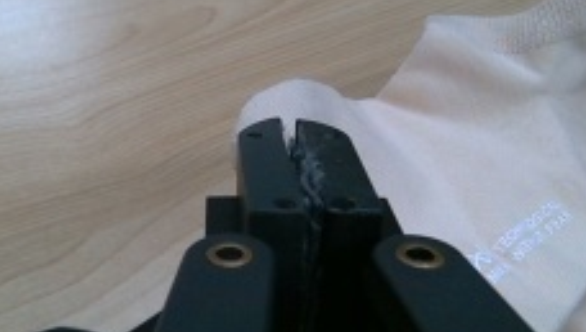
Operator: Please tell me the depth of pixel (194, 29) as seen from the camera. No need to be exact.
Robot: Roughly 261 mm from the viewpoint.
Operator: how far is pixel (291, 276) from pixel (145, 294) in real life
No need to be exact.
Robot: My estimate is 107 mm.
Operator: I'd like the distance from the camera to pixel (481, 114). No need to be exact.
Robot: 182 mm.
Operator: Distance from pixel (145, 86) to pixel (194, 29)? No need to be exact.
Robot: ~47 mm
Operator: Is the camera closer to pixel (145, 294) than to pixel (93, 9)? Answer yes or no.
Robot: Yes
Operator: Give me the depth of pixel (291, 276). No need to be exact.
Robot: About 80 mm from the camera.
